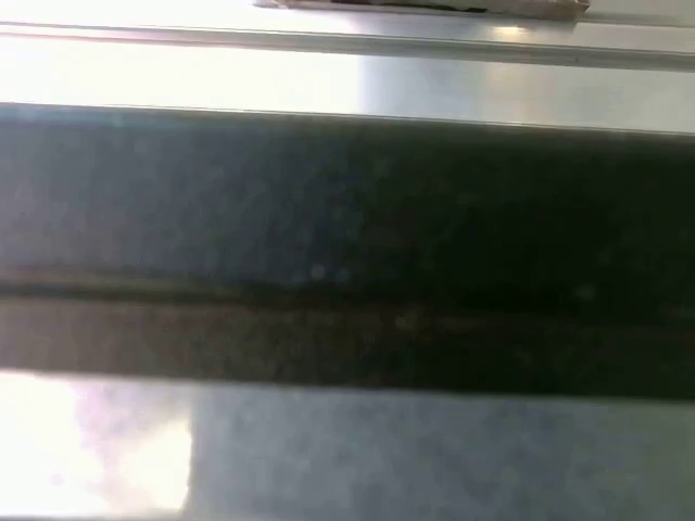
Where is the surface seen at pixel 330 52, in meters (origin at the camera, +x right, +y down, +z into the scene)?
(-0.007, -0.100, 0.202)

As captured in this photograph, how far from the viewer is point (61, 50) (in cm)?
20.1

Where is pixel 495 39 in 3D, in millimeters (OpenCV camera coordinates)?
(71, -107, 202)

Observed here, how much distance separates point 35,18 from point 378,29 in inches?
6.37

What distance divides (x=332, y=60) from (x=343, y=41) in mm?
10

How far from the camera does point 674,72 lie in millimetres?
201

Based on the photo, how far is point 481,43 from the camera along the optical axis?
202mm

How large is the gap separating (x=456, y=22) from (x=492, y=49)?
2.1 cm

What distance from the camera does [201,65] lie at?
0.659 ft

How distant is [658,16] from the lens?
204mm

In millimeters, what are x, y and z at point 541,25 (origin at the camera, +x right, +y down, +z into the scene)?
(93, -114, 202)

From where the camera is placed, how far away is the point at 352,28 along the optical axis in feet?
0.66

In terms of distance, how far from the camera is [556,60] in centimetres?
20.2

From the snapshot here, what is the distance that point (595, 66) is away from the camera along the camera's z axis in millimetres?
201

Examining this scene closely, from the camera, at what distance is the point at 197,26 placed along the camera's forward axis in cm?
20.3
